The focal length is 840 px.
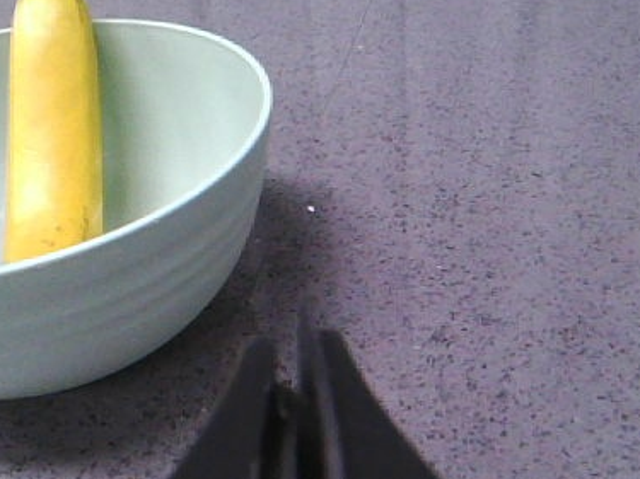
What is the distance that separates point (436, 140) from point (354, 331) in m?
0.158

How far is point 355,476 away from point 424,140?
15.59 inches

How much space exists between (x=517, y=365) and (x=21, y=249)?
0.651 ft

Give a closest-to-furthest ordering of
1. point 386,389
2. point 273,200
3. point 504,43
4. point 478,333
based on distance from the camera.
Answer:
point 386,389
point 478,333
point 273,200
point 504,43

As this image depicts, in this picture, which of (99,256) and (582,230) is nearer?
(99,256)

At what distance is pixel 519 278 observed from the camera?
1.203 ft

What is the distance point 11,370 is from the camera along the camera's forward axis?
27.2 cm

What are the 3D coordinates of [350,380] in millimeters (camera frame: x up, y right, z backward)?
(-16, 4, -100)

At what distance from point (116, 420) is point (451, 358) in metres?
0.128

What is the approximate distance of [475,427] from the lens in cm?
30.5

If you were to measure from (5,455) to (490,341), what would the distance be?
186mm

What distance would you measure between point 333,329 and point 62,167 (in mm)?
131

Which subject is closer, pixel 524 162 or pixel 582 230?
pixel 582 230

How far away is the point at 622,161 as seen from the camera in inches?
17.23

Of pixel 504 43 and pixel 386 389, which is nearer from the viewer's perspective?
pixel 386 389

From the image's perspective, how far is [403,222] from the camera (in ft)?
1.328

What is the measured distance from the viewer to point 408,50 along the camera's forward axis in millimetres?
564

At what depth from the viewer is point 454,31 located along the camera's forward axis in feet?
1.910

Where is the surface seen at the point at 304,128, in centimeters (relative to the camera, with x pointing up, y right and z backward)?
(6.4, -0.9, -48.4)

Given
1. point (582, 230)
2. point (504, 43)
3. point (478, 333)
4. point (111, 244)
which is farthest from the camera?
point (504, 43)

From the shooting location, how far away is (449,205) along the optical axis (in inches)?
16.30

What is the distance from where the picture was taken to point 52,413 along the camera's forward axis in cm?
31.9

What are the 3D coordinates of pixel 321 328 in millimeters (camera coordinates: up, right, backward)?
(-36, 1, -348)
